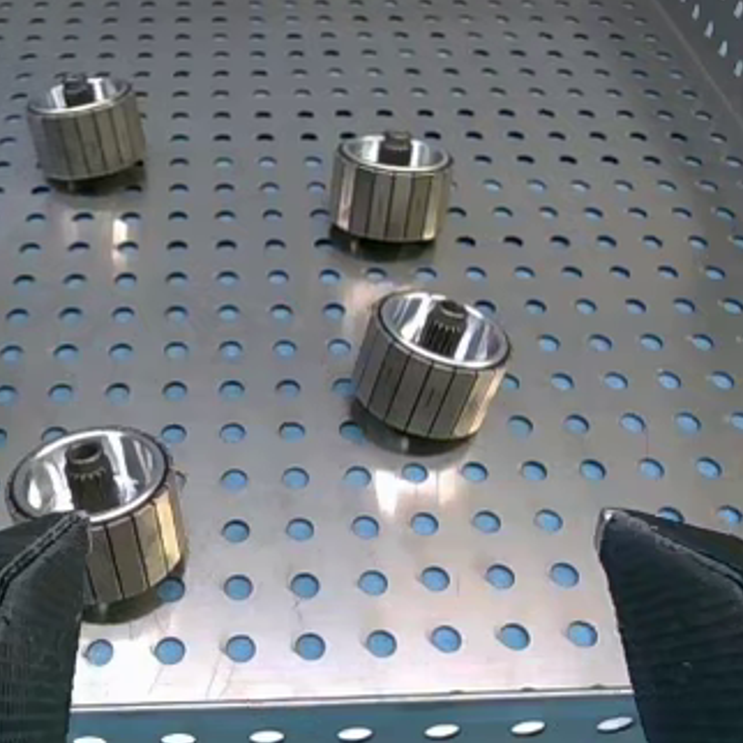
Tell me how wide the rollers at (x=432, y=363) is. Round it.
about 3 centimetres
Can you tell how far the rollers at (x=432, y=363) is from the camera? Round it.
about 21 centimetres
